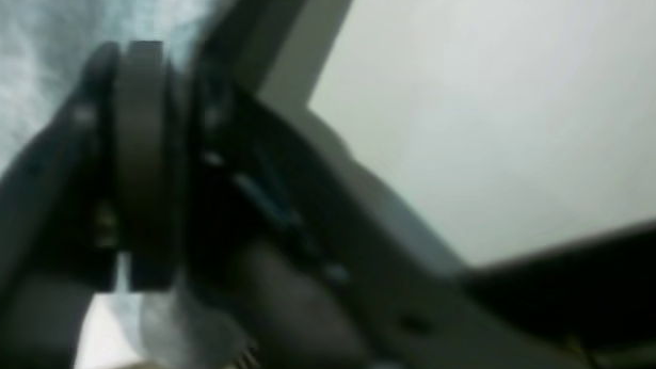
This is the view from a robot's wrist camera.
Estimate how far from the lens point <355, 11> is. The camera is 13.2 cm from point <355, 11>.
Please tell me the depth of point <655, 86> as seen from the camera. Looks like 11.3 cm.
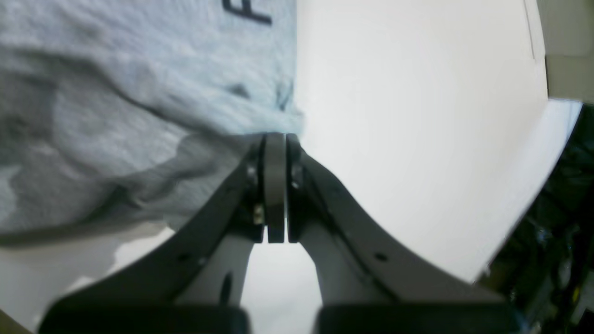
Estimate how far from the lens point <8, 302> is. The camera is 16.2 cm from point <8, 302>.
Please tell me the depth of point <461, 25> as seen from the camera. Looks like 33.6 cm.
